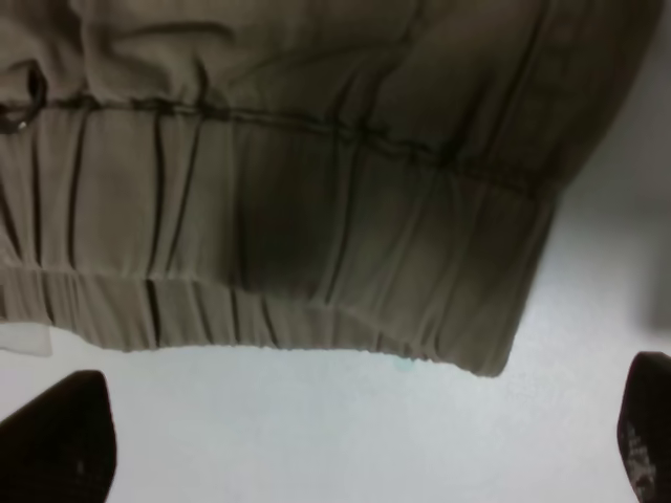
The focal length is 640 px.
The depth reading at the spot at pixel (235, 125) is 15 cm.
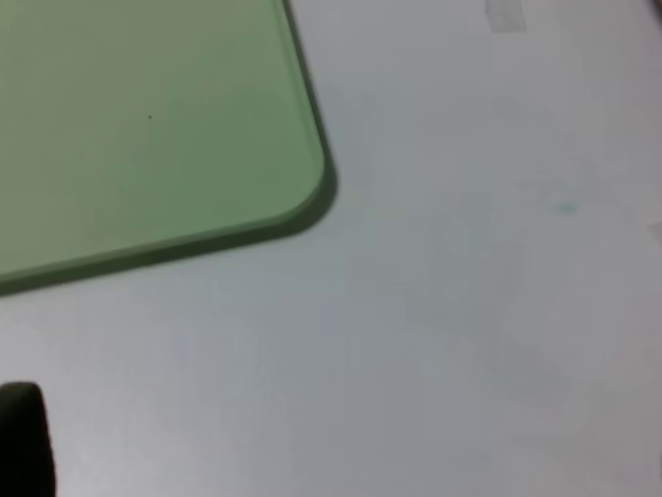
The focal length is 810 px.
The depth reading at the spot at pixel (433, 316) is 38 cm.
